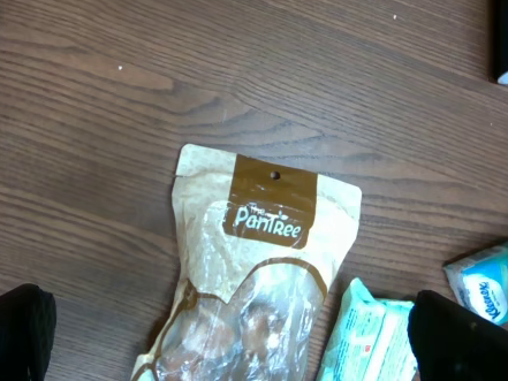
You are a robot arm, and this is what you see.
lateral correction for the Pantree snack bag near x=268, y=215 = right
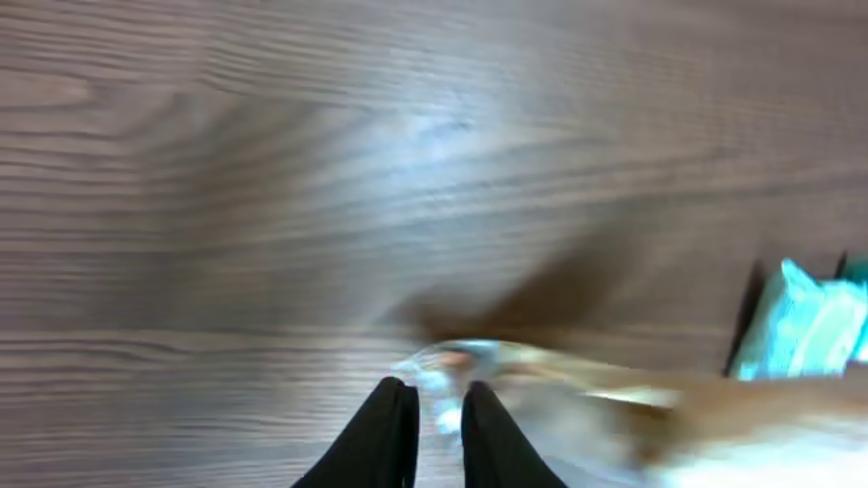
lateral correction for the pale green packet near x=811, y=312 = right
